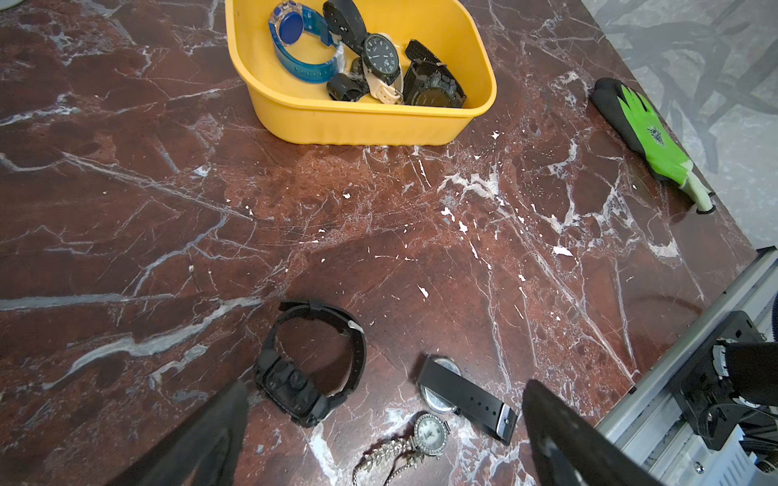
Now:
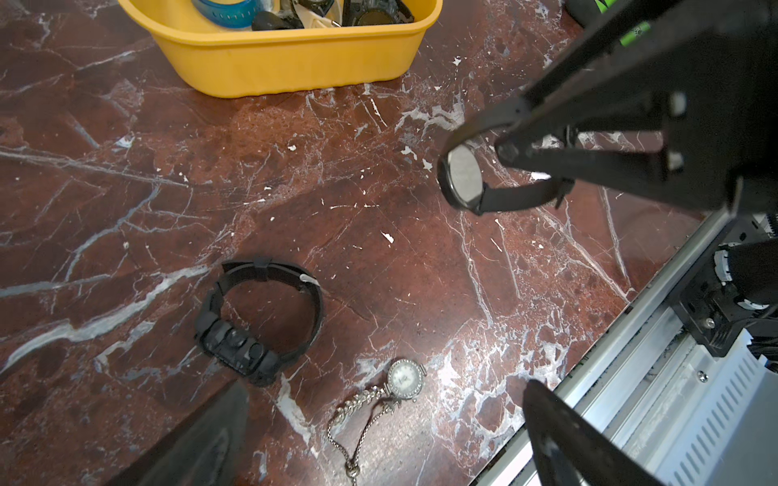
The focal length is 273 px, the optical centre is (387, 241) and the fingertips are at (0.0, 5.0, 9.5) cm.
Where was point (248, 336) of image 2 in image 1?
[307, 380]
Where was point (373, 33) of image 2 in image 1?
[437, 113]
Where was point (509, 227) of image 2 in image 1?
[531, 295]
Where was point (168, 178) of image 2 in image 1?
[236, 210]
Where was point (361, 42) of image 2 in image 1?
[424, 118]
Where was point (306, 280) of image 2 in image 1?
[353, 327]
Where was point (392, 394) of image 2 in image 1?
[417, 448]
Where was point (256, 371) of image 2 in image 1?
[309, 414]
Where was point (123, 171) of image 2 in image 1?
[197, 198]
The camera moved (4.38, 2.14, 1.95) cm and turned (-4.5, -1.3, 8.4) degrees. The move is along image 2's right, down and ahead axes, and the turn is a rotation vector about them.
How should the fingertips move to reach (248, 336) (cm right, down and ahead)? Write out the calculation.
Same point in image 1: (307, 380)
Lens distortion: small
Without the rotation = (307, 380) rotated by (4.5, 1.3, -8.4) degrees = (335, 363)
Disparity in x = 335 - 248 = 87 px
Pixels from centre = 335 - 387 = -52 px
Depth = (focal length · move right - pixels from centre · move ahead) / disparity = (273 · 4.38 - (-52) · 1.95) / 87 = (1195.74 - (-101.4)) / 87 = 1297.14 / 87 = 14.9 cm
Right of the camera ≈ -7.6 cm
Down from the camera ≈ 4.9 cm
Offset = (right, down, depth) - fingertips = (-7.6, 4.9, 14.9) - (0.0, 5.0, 9.5) = (-7.6, -0.1, 5.4) cm
Would the fingertips close on that exact spot? no
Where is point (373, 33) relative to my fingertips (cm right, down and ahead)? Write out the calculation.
Same point in image 1: (437, 113)
Lens distortion: small
Without the rotation = (437, 113) rotated by (4.5, 1.3, -8.4) degrees = (424, 79)
Disparity in x = 424 - 373 = 51 px
Pixels from centre = 424 - 387 = 37 px
Depth = (focal length · move right - pixels from centre · move ahead) / disparity = (273 · 4.38 - 37 · 1.95) / 51 = (1195.74 - 72.15) / 51 = 1123.59 / 51 = 22.0 cm
Right of the camera ≈ -1.1 cm
Down from the camera ≈ -15.8 cm
Offset = (right, down, depth) - fingertips = (-1.1, -15.8, 22.0) - (0.0, 5.0, 9.5) = (-1.1, -20.8, 12.5) cm
Would the fingertips close on that exact spot? no
